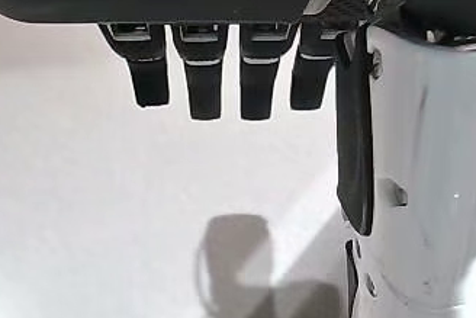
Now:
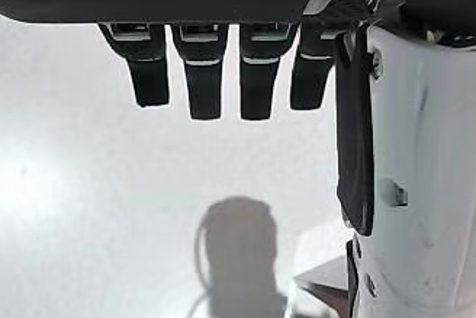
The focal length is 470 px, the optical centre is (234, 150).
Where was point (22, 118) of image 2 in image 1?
out of view
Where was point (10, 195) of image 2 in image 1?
out of view
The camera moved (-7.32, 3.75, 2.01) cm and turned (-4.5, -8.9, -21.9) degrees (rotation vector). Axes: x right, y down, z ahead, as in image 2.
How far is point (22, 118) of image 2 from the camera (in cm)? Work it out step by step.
Same point in image 1: out of view, so can't triangulate
Depth ~ 62.8 cm
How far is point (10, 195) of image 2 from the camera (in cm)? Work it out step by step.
Same point in image 1: out of view, so can't triangulate
Depth ~ 59.9 cm
